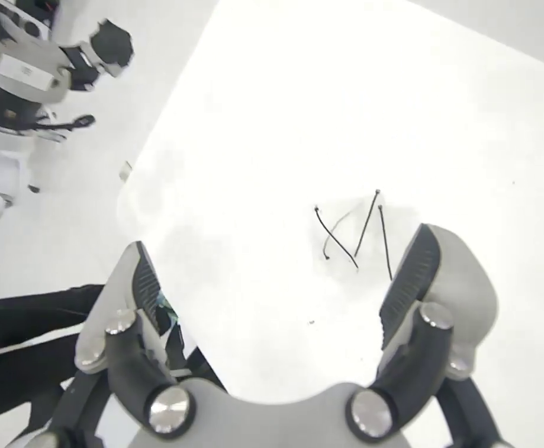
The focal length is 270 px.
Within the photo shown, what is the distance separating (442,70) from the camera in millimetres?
299

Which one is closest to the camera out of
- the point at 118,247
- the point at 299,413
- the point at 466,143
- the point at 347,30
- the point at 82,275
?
the point at 299,413

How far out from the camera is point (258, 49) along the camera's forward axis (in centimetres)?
41.7

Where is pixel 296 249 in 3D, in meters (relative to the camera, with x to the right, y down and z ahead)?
(0.036, 0.037, 0.384)

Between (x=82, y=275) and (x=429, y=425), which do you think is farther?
(x=82, y=275)

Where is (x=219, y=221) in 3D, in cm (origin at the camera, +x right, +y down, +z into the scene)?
(-8.8, -0.4, 45.2)

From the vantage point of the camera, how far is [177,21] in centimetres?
148.4

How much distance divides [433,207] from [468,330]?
0.265 meters

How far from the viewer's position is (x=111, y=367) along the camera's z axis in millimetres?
71

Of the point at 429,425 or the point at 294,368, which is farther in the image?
the point at 294,368

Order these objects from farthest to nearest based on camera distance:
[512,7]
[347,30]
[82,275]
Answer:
1. [82,275]
2. [512,7]
3. [347,30]

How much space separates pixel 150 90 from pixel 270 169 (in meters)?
1.580

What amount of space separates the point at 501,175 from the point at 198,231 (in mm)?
427

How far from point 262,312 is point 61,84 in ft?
1.214

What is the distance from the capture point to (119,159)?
1743mm

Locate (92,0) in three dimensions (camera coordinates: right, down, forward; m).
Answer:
(-1.252, -1.563, 1.853)

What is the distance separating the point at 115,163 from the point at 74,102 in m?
0.688

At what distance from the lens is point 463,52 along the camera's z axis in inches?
11.37

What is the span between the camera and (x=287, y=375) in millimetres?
391

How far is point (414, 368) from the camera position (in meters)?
0.066

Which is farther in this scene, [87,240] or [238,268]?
[87,240]

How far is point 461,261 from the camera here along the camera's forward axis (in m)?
0.084

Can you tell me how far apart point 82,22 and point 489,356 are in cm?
278.5
